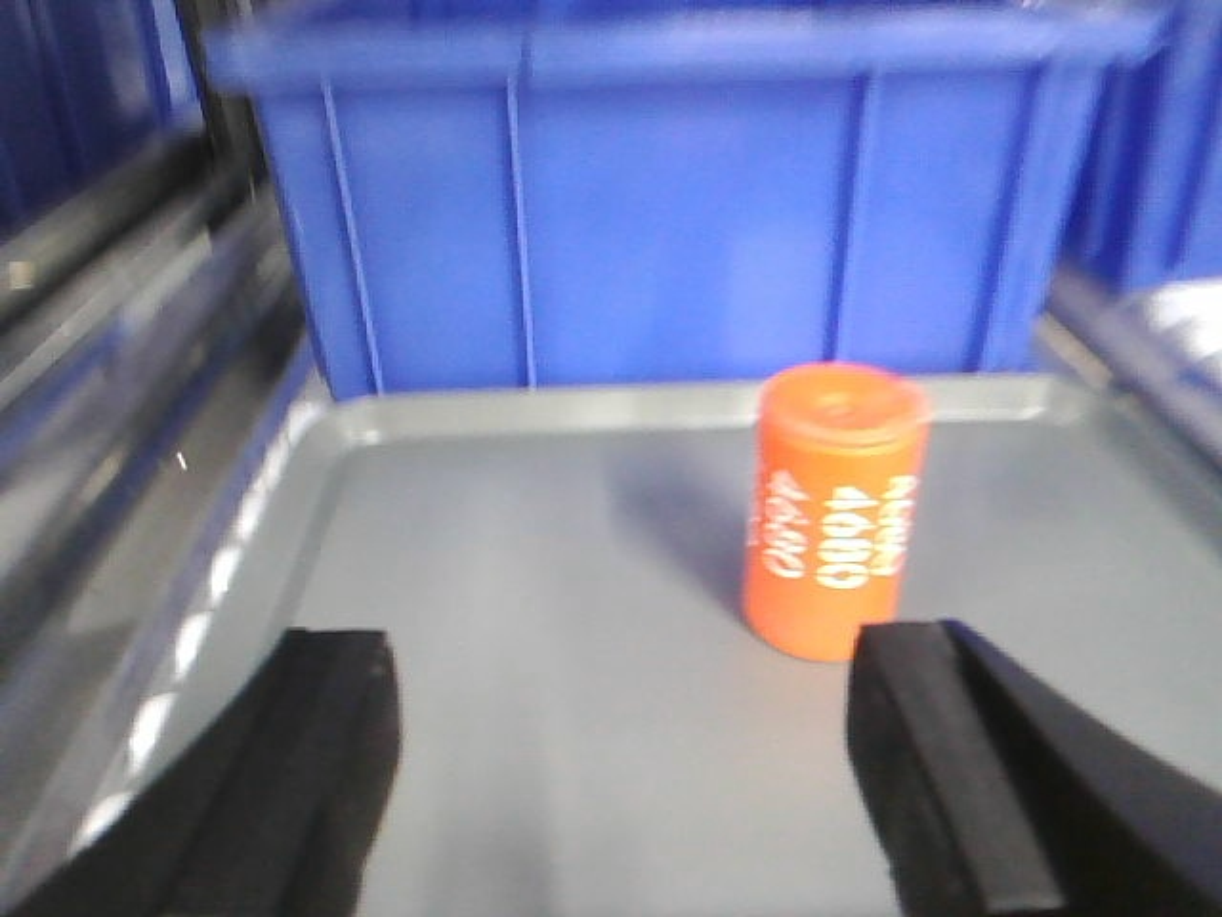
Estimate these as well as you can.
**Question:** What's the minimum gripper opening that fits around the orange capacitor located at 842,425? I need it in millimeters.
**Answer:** About 45 millimeters.

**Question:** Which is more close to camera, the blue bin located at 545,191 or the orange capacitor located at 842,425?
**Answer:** The orange capacitor.

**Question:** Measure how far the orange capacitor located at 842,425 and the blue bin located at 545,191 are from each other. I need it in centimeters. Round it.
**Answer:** About 18 centimeters.

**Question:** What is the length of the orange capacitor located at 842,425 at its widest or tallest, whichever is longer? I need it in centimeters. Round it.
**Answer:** About 9 centimeters.

